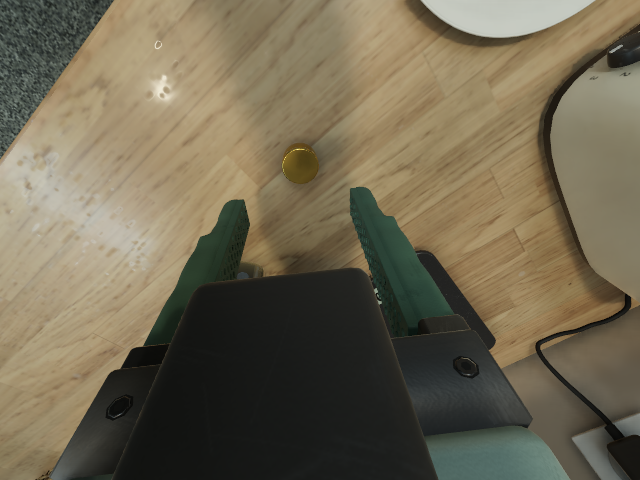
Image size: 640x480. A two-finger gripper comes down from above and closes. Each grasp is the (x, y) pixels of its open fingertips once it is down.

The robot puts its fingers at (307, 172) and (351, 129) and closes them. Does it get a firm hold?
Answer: No

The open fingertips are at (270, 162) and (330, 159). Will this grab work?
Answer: Yes

